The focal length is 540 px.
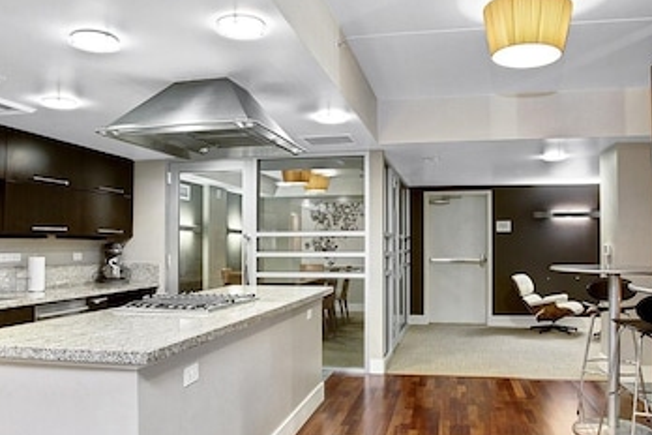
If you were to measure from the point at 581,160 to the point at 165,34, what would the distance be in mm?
5081

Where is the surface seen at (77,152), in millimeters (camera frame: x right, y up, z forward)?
(-2273, 578, 5103)

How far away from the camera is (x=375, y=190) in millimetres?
5370

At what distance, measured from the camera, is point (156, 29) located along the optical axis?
2.57m

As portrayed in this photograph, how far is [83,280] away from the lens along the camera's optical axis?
18.2 feet

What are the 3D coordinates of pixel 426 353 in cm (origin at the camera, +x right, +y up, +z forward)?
(120, -162, 627)

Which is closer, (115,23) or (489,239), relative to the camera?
(115,23)

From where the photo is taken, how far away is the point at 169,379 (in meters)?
2.03

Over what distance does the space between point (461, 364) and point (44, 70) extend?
15.1 feet

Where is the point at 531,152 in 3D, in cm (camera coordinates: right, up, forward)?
(216, 67, 565)

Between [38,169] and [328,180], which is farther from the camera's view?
[328,180]

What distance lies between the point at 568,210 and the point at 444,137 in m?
4.52

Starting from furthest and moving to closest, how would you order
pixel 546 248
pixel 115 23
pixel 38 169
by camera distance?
pixel 546 248 > pixel 38 169 > pixel 115 23

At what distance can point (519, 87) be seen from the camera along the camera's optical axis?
185 inches

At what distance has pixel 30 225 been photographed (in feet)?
14.8

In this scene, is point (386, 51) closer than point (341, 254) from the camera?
Yes

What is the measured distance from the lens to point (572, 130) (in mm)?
4793

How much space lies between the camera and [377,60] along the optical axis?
13.4 feet

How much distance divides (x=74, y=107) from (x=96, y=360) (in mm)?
2563

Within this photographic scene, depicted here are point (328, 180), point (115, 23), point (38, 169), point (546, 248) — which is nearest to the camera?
point (115, 23)

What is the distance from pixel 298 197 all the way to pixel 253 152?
3.94 feet

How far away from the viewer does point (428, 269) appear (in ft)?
29.2

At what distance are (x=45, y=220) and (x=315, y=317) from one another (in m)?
2.45
